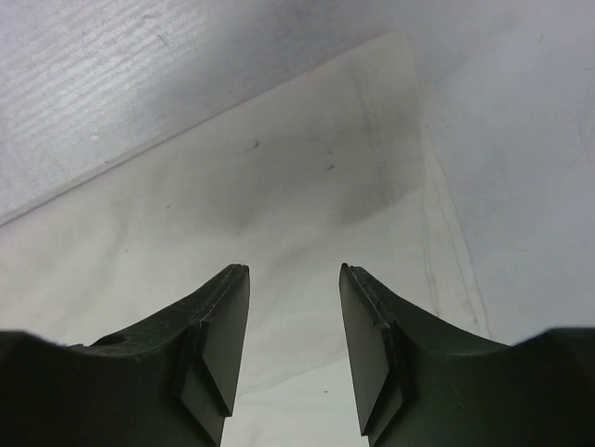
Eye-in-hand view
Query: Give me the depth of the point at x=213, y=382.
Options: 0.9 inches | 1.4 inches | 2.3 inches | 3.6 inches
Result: 3.6 inches
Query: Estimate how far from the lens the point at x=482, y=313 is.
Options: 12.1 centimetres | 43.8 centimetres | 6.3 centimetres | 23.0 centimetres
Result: 23.0 centimetres
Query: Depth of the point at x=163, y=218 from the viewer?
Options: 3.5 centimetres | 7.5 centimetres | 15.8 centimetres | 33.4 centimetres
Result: 15.8 centimetres
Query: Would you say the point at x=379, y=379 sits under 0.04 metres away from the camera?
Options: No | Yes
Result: No
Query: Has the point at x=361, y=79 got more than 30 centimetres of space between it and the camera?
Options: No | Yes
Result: No
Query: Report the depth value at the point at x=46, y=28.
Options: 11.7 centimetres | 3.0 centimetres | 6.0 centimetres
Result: 11.7 centimetres
